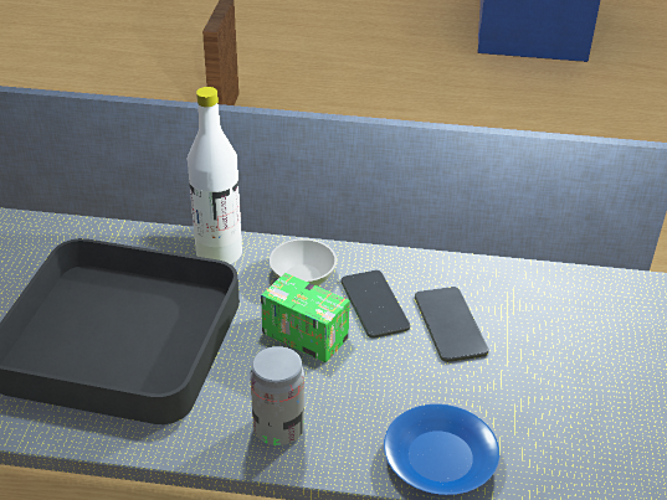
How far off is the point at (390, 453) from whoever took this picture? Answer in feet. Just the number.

4

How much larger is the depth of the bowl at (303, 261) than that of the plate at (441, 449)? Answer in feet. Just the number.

1

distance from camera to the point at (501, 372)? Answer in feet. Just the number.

5

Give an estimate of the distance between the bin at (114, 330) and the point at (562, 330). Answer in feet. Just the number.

2

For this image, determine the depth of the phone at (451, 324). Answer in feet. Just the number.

5

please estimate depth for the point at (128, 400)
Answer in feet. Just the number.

4

